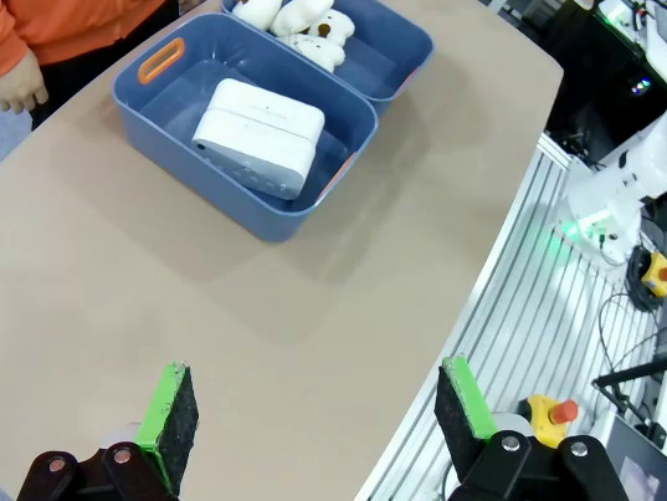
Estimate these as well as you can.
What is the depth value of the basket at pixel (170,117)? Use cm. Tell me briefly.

I'd estimate 54.4 cm.

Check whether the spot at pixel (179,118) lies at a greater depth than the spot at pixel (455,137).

No

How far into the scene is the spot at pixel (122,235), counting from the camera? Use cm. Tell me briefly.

Around 48.2 cm.

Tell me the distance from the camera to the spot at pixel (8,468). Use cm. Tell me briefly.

35.1 cm.

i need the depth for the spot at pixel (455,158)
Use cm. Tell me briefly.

Estimated at 66.8 cm.

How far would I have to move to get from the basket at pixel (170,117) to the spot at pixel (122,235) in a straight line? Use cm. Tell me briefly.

I'd say 17.1 cm.

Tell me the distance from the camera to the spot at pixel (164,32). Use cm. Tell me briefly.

Around 60.0 cm.

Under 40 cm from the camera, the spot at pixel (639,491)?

No

